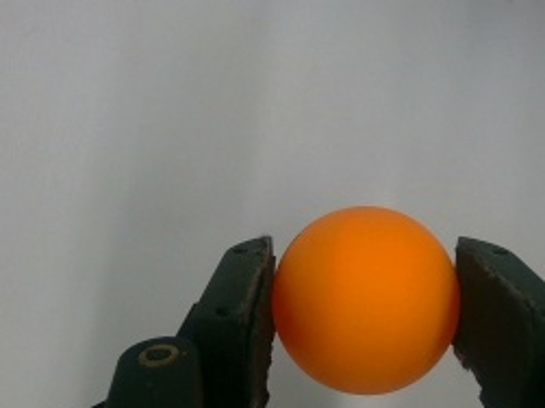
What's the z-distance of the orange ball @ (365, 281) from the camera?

Approx. 3.0 inches

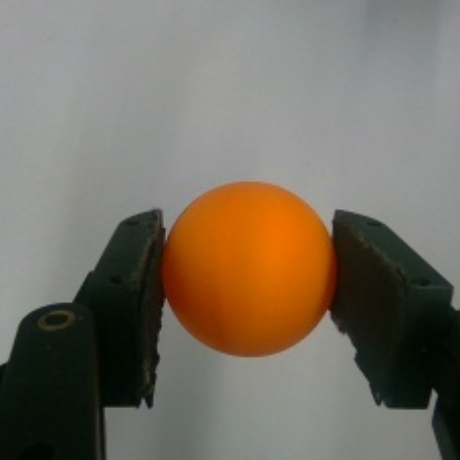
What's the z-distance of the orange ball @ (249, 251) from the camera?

Approx. 3.1 inches

